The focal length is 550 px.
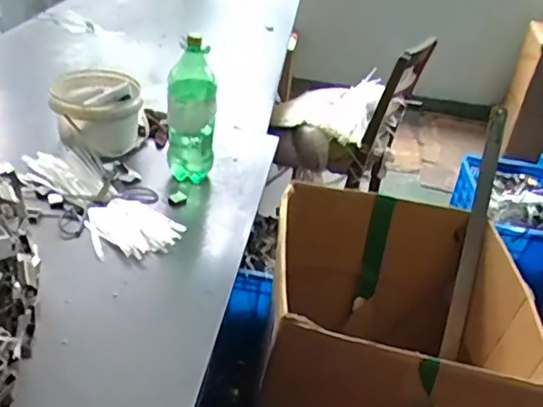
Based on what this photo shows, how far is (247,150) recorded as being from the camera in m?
1.607

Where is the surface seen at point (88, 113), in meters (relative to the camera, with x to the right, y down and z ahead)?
(-0.420, -0.206, 1.262)

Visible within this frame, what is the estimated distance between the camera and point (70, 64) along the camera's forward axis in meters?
1.950

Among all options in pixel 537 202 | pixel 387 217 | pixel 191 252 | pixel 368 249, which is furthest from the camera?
pixel 537 202

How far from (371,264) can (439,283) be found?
7.96 inches

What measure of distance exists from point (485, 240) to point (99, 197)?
90.0 centimetres

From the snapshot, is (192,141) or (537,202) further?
(537,202)

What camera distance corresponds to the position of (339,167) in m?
1.911

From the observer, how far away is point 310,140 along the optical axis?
196.2 centimetres

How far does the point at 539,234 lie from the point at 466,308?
3.757 feet

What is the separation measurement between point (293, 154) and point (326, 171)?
16.8cm

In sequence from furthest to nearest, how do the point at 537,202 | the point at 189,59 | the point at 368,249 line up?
the point at 537,202
the point at 368,249
the point at 189,59

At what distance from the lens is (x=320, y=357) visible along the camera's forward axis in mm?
910

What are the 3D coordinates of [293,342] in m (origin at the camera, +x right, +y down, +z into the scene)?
(0.036, 0.230, 0.914)

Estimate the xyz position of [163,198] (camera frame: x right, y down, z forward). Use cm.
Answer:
(-23.7, -1.2, 121.1)

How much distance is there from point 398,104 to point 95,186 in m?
1.309

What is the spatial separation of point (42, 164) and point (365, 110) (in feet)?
3.840

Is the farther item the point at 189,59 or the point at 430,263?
the point at 430,263

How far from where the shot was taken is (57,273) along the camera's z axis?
3.146 feet

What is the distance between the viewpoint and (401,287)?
1.427 m

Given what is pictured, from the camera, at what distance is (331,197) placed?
1287 millimetres

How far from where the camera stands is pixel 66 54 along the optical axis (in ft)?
7.478
